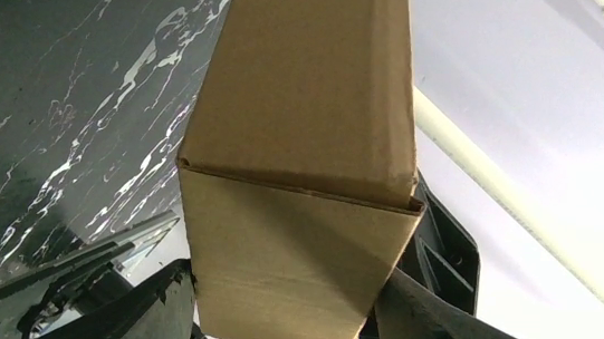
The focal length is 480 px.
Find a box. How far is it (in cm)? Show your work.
Location: (306, 107)
Edge pixels: (177, 158), (414, 143)
Span in pixels = √((414 - 177)² + (158 - 143)²) = 237 px
True span ≈ 4.7 cm
Distance = focal length × true span / span in pixels = 480 × 4.7 / 237 = 9.5 cm
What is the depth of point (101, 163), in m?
0.310
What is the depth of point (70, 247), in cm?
40.5
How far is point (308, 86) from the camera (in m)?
0.101
